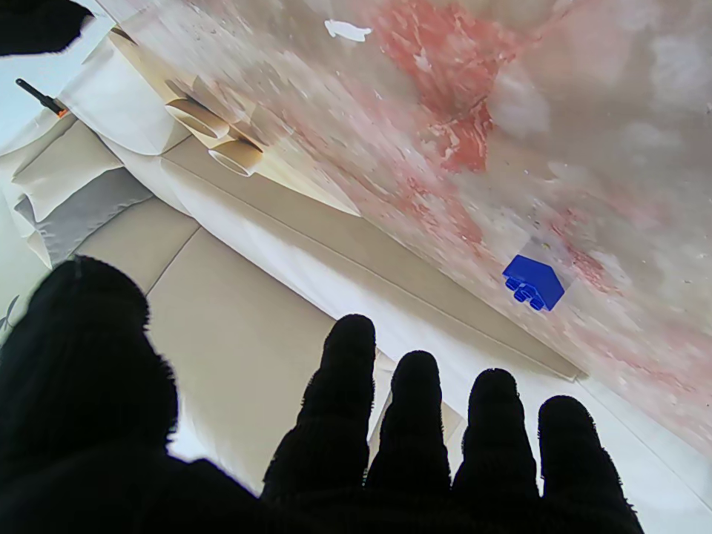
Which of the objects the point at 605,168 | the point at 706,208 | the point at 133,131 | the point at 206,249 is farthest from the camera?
the point at 133,131

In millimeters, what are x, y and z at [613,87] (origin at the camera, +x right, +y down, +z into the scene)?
(83, -58, 125)

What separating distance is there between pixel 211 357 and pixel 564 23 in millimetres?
539

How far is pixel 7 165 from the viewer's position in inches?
34.68

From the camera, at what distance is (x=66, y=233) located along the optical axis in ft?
2.40

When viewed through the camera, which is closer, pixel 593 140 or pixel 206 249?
pixel 593 140

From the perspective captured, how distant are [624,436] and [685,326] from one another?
0.24m

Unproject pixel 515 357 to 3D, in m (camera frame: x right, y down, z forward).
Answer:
(0.179, 0.100, 0.437)

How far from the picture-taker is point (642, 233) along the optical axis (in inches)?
6.66

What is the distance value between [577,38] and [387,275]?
40.4cm

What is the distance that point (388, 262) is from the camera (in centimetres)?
52.4

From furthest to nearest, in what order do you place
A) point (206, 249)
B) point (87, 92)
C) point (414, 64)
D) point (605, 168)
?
point (87, 92)
point (206, 249)
point (414, 64)
point (605, 168)

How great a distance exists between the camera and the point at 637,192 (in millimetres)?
153

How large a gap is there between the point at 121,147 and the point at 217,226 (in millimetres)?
324

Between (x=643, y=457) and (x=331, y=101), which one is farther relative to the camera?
(x=643, y=457)

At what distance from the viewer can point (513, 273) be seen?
10.87 inches

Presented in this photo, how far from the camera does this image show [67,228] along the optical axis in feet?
2.42

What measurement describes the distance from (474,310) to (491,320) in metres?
0.02

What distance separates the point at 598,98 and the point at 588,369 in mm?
321

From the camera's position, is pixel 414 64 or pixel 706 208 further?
pixel 414 64

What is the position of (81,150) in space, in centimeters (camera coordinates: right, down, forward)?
(-53.5, -22.8, 83.7)

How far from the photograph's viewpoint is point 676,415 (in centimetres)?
30.8

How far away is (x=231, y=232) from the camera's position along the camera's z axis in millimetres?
609
